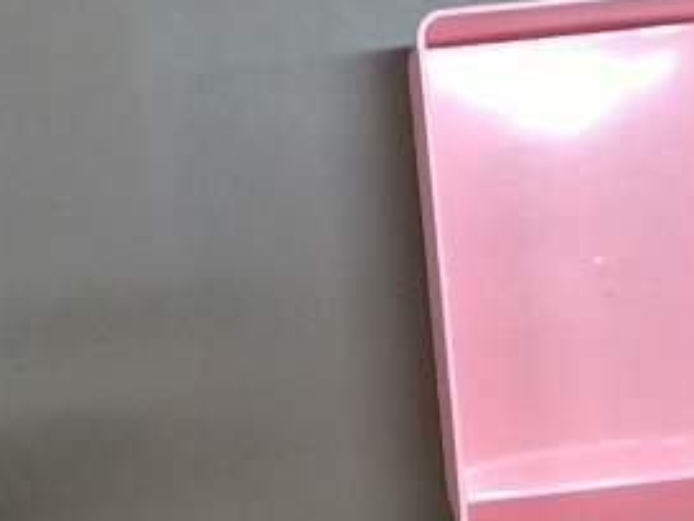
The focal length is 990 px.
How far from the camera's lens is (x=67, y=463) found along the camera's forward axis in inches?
25.19

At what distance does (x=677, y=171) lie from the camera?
2.138 ft

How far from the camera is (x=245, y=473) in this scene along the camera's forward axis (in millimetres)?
652

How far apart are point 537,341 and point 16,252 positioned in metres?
0.34

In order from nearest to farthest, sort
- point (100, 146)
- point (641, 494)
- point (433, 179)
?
point (433, 179) → point (100, 146) → point (641, 494)

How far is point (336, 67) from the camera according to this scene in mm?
624

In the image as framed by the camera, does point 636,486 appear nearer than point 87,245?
No

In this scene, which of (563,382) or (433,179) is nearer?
(433,179)

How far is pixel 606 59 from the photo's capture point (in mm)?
638

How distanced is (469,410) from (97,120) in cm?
30.7

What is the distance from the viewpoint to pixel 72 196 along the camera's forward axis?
0.62m

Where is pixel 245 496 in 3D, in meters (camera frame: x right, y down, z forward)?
(-0.068, 0.157, 0.653)

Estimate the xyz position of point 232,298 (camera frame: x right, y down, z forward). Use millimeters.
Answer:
(-75, 25, 636)

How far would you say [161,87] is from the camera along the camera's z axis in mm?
616

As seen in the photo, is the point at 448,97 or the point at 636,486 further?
the point at 636,486

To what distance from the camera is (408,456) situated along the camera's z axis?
65.9 cm

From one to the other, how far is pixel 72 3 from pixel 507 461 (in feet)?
1.35

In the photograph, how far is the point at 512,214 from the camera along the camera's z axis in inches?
25.43

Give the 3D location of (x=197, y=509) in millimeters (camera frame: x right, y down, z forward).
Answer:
(-100, 165, 652)

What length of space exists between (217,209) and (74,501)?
0.22 m

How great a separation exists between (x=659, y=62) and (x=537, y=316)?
0.18m

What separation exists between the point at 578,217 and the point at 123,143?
29.7 centimetres

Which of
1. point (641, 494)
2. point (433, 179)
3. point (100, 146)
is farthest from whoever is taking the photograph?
point (641, 494)
